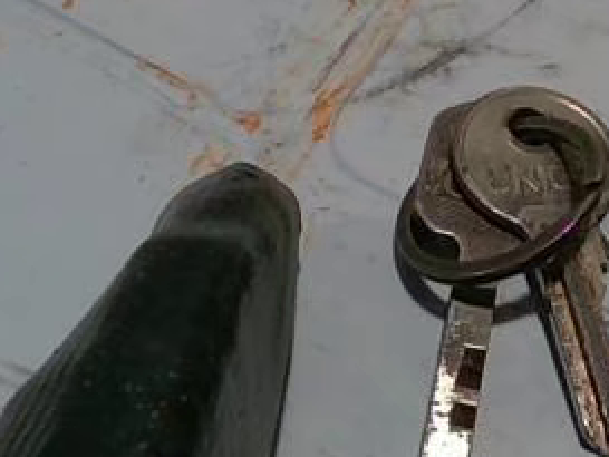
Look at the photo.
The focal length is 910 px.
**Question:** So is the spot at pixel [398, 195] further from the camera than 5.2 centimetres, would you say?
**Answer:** Yes

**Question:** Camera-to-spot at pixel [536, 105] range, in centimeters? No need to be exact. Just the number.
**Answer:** 11

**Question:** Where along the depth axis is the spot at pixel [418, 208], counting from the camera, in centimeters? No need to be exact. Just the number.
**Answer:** 11

